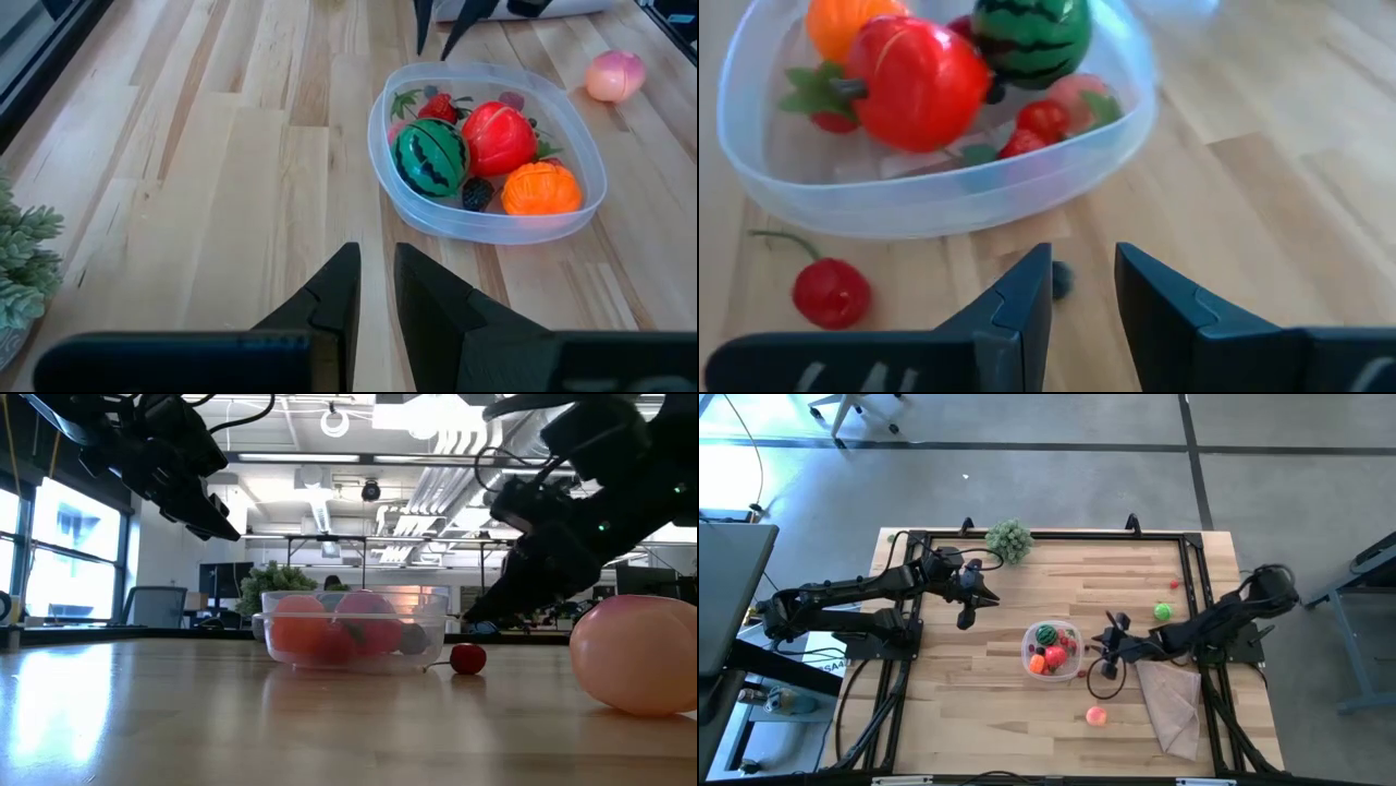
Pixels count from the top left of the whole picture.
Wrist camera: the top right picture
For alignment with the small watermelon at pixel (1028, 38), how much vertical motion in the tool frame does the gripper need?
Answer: 6.7 cm up
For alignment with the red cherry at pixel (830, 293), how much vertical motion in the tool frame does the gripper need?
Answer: 1.8 cm down
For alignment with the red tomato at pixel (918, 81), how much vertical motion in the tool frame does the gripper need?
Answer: 5.0 cm up
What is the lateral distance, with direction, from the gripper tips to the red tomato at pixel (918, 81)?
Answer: 6.2 cm to the left
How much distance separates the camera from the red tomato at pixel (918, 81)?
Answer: ~13.6 cm
